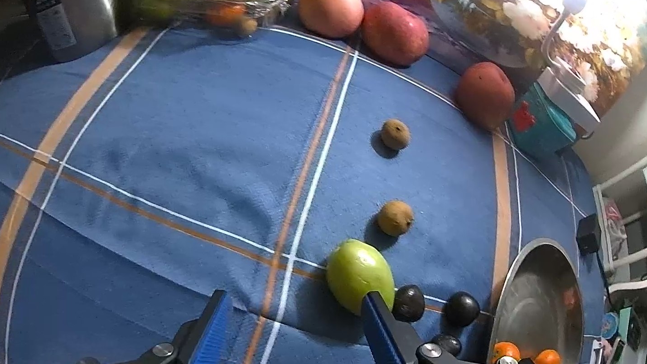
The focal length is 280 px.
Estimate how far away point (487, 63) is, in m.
0.224
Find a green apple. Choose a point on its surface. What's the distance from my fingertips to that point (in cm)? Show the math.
Where the fingertips would meet: at (292, 294), depth ≈ 13.1 cm
Green apple: at (358, 270), depth ≈ 15.4 cm
Ahead = object depth − fingertip depth = 15.4 − 13.1 = 2.3 cm
Right of the fingertips ≈ 3.7 cm
Down from the fingertips ≈ -0.7 cm
Total distance = √(ahead² + right² + down²) = √(2.3² + 3.7² + (-0.7)²) = 4.4 cm
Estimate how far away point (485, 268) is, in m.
0.211
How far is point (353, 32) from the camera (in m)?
0.269
